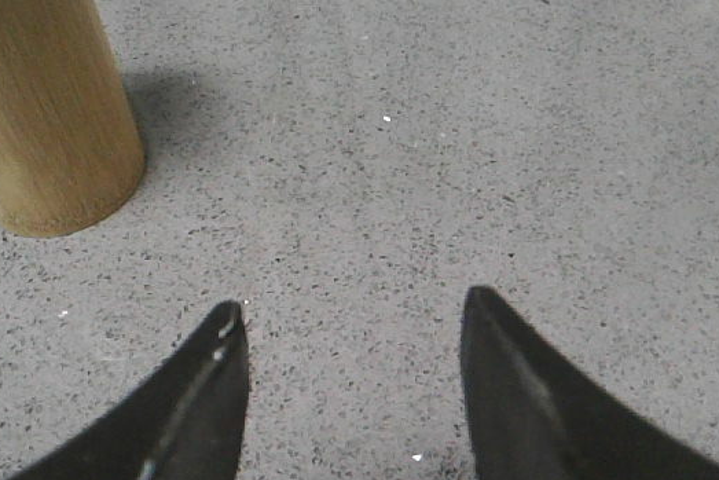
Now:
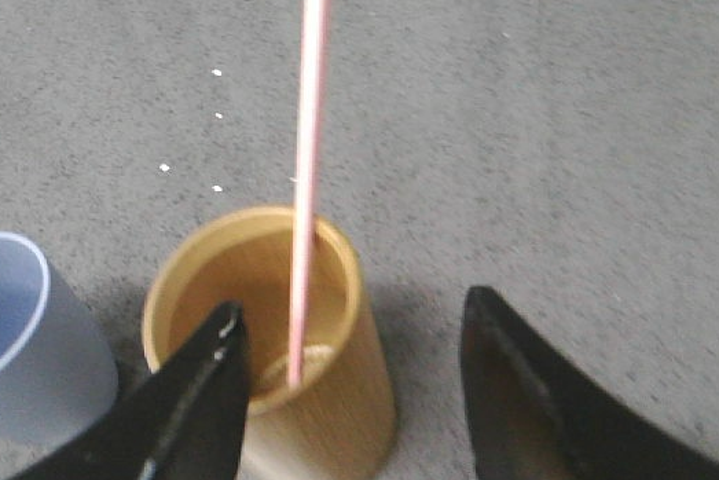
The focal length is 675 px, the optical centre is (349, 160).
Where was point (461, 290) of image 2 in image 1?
[215, 73]
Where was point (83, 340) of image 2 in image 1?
out of view
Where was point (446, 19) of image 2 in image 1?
out of view
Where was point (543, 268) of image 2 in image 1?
[294, 53]
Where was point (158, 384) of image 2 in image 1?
on the gripper
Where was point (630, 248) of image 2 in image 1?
[369, 35]
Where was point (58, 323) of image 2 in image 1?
out of view
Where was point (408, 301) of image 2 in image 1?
[165, 83]
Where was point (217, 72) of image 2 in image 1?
out of view
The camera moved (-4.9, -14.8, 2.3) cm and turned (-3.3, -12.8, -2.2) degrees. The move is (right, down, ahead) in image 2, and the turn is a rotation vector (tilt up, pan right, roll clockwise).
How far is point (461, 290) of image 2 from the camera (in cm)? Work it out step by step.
Match in image 1: (215, 73)
Lens distortion: small
Corrected for the turn = (215, 73) rotated by (3.3, 12.8, 2.2) degrees = (371, 33)
Disparity in y = 33 - 290 = -257 px
Pixels from centre = 33 - 160 = -127 px
Depth = (focal length * move down - pixels from centre * move ahead) / disparity = (675 * (-14.8) - (-127) * 2.3) / (-257) = (-9990 - (-292.1)) / (-257) = -9697.9 / (-257) = 37.7 cm
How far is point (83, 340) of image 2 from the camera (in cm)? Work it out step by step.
Match in image 1: out of view, so can't triangulate
Depth ≈ 32.0 cm
